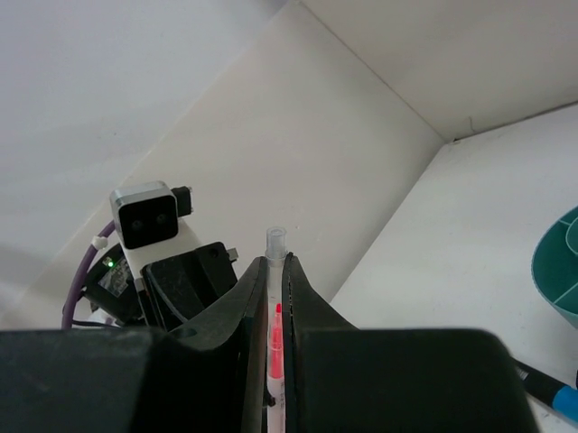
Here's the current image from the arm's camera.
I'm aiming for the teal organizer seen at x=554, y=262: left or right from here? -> Right
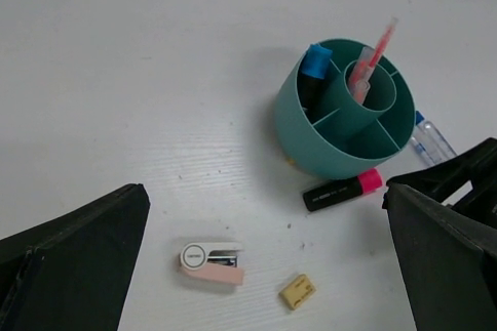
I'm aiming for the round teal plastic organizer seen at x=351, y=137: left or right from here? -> Right
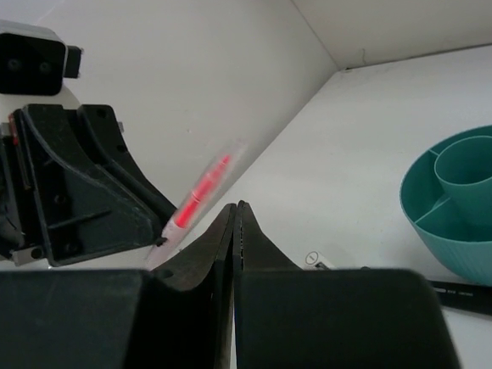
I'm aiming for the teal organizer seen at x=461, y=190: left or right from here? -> Right
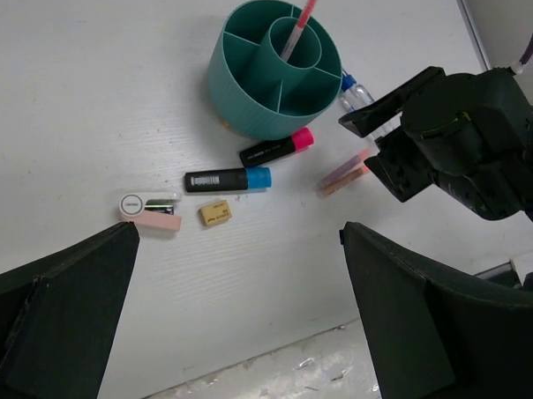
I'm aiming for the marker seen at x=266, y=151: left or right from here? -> Right
